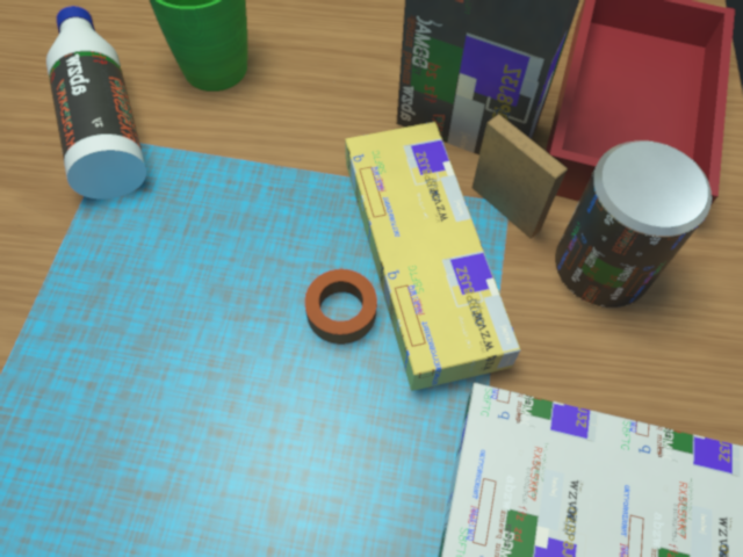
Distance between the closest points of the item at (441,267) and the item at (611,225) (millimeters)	59 mm
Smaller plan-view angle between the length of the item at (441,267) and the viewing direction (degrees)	16 deg
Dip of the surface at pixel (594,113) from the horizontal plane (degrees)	0 deg
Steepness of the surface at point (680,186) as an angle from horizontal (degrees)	0 deg
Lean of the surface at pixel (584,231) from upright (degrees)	0 deg
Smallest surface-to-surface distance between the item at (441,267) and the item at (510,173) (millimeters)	20 mm
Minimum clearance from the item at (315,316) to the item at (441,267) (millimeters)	8 mm
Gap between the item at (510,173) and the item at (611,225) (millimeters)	17 mm
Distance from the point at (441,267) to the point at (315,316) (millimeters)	96 mm
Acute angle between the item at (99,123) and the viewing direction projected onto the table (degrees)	21 deg
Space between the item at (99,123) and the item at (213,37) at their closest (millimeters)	43 mm
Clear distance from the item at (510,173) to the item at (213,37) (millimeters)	220 mm
